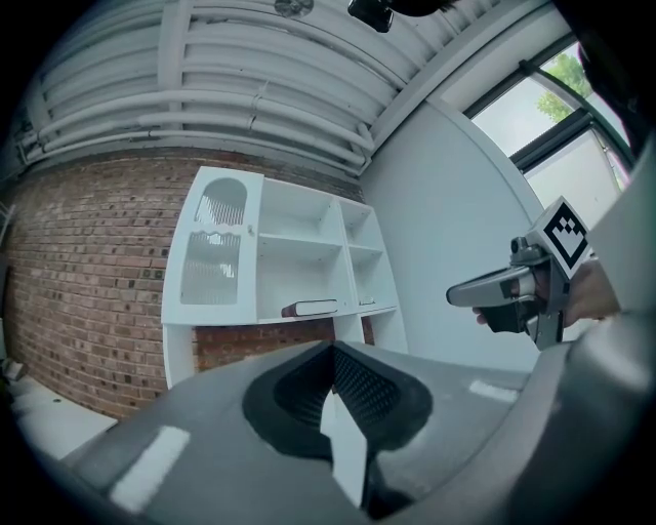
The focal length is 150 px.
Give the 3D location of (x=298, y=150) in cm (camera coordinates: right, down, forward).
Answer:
(-25.0, -92.2, 108.5)

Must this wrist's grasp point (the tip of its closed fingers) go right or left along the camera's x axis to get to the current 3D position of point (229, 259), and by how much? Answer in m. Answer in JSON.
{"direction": "left", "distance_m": 0.340}

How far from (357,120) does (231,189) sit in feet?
4.610

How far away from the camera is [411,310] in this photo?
3.379 feet

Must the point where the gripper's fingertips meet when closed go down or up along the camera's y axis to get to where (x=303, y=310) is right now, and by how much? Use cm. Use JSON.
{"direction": "down", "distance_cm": 9.9}

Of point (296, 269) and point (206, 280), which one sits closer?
point (206, 280)

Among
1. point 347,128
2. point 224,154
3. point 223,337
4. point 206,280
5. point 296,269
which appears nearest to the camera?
point 206,280

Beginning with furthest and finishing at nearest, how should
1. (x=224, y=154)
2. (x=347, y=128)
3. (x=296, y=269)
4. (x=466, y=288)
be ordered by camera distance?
1. (x=347, y=128)
2. (x=224, y=154)
3. (x=296, y=269)
4. (x=466, y=288)

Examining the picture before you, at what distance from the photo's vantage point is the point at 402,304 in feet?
3.616

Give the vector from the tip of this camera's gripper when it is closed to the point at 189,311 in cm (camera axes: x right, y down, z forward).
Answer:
(-41.5, 8.6, 23.7)

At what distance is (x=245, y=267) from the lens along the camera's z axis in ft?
1.548

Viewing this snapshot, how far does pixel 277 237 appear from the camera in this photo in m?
0.584

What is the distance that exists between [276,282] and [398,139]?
5.023 feet

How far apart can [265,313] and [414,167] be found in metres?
1.408

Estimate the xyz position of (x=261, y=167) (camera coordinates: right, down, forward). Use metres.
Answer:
(-0.532, -0.754, 1.050)

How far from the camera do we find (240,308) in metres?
0.422

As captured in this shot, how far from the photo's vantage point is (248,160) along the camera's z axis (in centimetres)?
101.8

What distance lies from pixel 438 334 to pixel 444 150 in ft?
4.124

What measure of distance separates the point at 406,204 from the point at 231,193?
115.4 cm

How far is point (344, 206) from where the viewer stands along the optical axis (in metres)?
0.900

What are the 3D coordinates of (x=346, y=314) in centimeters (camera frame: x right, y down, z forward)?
(7.0, 20.7, 60.5)

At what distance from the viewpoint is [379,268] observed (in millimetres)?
880

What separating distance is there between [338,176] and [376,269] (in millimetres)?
1105

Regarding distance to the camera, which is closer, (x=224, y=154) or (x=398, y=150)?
(x=224, y=154)

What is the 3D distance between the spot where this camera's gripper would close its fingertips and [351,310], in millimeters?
557

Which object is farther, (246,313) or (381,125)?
(381,125)

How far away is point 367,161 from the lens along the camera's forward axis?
1228 mm
